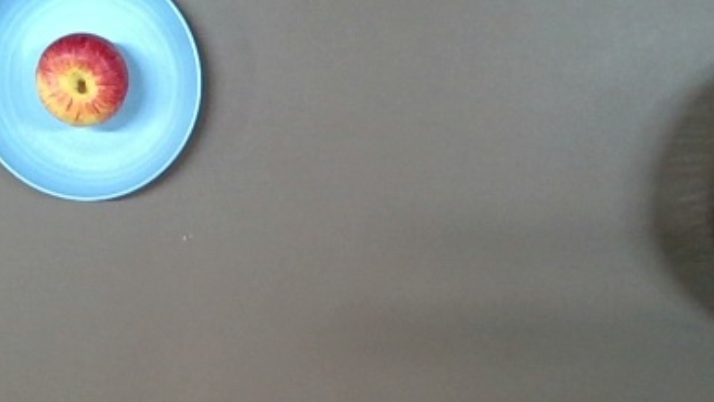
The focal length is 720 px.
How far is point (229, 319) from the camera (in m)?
0.655
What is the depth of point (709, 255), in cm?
62.3
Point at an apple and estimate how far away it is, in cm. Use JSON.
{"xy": [82, 75], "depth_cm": 56.1}
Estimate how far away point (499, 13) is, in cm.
59.8
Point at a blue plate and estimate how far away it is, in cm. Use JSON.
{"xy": [110, 159], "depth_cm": 62.7}
